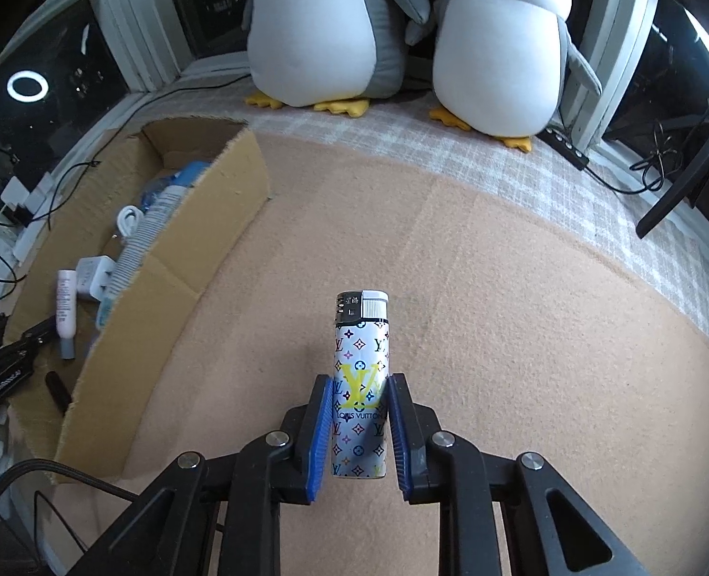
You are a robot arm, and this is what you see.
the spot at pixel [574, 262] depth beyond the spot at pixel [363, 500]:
2.0 inches
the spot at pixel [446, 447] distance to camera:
2.8 inches
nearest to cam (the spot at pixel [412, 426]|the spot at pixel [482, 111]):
The spot at pixel [412, 426]
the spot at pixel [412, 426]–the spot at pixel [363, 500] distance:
3.1 inches
